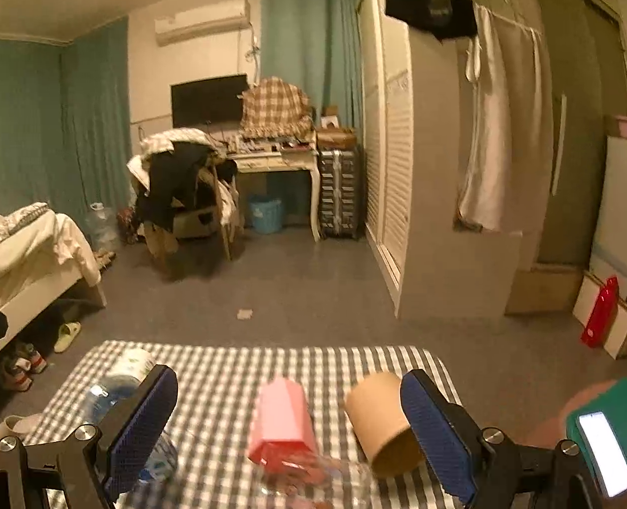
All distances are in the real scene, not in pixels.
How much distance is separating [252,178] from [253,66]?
1.071m

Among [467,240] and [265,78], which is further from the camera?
[265,78]

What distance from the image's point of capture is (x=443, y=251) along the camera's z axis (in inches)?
50.52

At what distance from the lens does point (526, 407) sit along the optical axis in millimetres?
866

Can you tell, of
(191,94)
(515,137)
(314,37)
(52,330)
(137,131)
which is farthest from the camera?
(137,131)

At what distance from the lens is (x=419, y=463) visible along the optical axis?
263 mm

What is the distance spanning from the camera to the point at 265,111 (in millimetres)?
2402

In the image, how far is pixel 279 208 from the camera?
2633 mm

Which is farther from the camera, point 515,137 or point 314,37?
point 314,37

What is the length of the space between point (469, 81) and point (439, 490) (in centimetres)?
134.4

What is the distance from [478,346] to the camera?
1221 mm

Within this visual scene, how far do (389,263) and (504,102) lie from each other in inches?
43.31

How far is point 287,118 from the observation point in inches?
94.96

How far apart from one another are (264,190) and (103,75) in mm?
2323

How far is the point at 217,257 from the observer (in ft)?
7.202

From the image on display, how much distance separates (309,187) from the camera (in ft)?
8.634

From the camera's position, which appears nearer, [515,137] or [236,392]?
[236,392]

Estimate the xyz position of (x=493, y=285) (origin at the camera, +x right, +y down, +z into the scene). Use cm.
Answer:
(89.7, 13.1, 134.6)

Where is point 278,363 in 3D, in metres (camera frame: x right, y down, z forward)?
(-0.050, 0.158, 0.426)

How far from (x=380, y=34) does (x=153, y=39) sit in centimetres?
226.3

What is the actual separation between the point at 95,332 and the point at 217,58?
248.9cm

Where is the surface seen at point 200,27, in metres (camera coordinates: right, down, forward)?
(-0.983, -2.161, 2.166)

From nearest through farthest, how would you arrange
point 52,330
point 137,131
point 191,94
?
1. point 52,330
2. point 191,94
3. point 137,131
